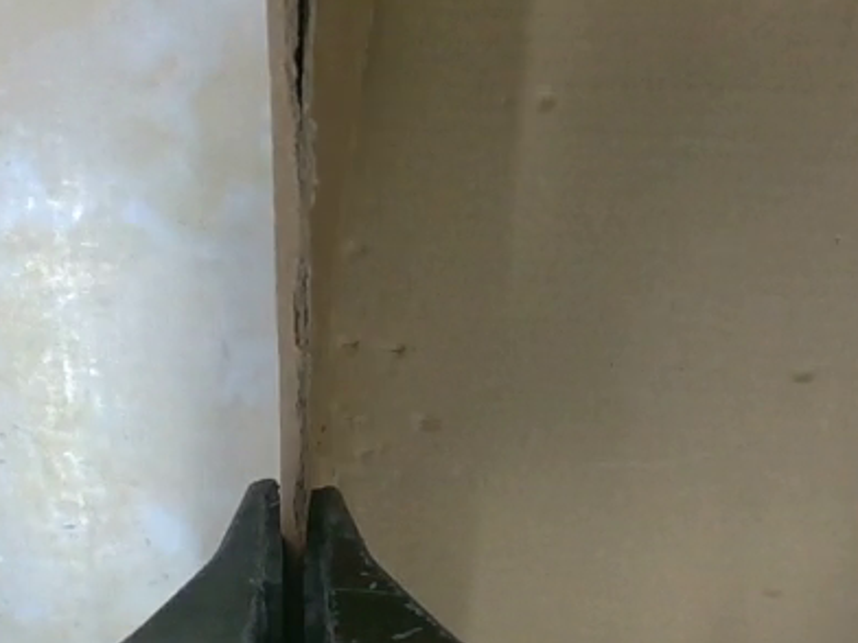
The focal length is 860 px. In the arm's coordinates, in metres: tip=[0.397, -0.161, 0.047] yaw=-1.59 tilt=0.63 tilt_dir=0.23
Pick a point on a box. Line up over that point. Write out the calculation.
Box: at (633, 141)
Where the gripper would land: (331, 461)
Gap right in the image ~ 0.053 m
Gap up in the image ~ 0.062 m
Image right, in the arm's axes = (cos(yaw), sin(yaw)) = (cos(-1.59), sin(-1.59)) = (-0.019, -1.000)
Image up, in the arm's axes = (-sin(yaw), cos(yaw)) = (1.000, -0.019)
Move = gap right * image right + gap up * image up = 0.053 * (-0.019, -1.000) + 0.062 * (1.000, -0.019) = (0.061, -0.054) m
Target = tip + move = (0.397, -0.161) + (0.061, -0.054) = (0.458, -0.215) m
Length of the move = sqrt(0.061**2 + (-0.054)**2) = 0.081 m
Already lined up (within 0.02 m)? 0.081 >= 0.02, so no
